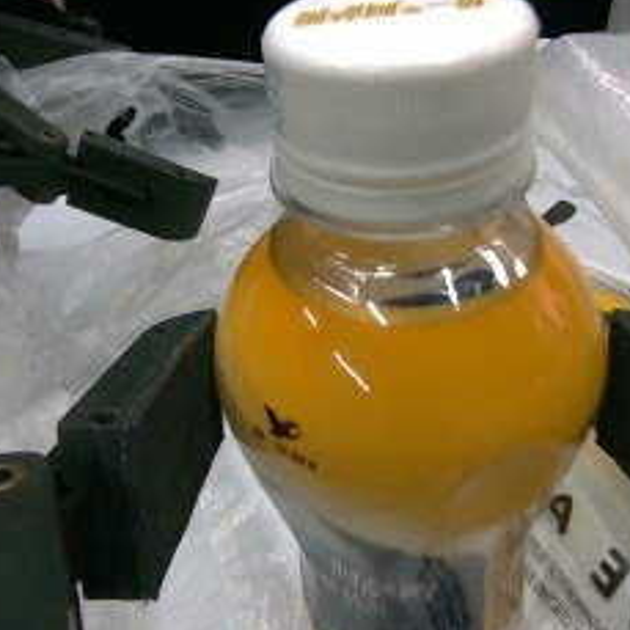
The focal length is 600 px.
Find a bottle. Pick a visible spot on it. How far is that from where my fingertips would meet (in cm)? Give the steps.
Where the fingertips would meet: at (409, 345), depth ≈ 11.2 cm
Bottle: at (414, 326), depth ≈ 6.8 cm
Ahead = object depth − fingertip depth = 6.8 − 11.2 = -4.4 cm
Right of the fingertips ≈ -0.3 cm
Down from the fingertips ≈ -0.5 cm
Total distance = √(ahead² + right² + down²) = √((-4.4)² + (-0.3)² + (-0.5)²) = 4.4 cm
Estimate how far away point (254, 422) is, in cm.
7.6
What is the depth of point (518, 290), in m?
0.071
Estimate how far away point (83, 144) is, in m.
0.163
